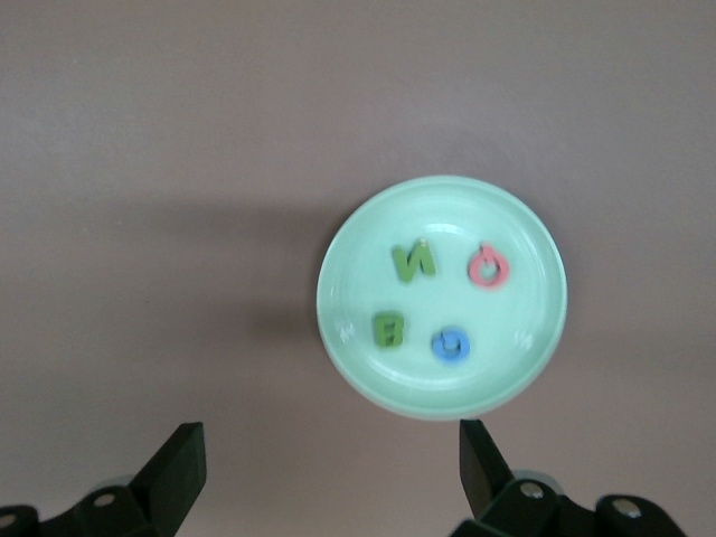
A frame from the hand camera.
- the spot at (244, 346) compared to the spot at (559, 33), nearer: The spot at (559, 33).
- distance camera to the spot at (536, 46): 32.5 centimetres.
- the spot at (526, 355) → the spot at (261, 335) length: 22.8 centimetres.
- the spot at (371, 314) to the spot at (105, 140) straight line: 26.5 centimetres.
- sensor-to-spot at (261, 335) distance: 38.3 centimetres.
- the spot at (371, 314) distance from lens: 37.0 centimetres.
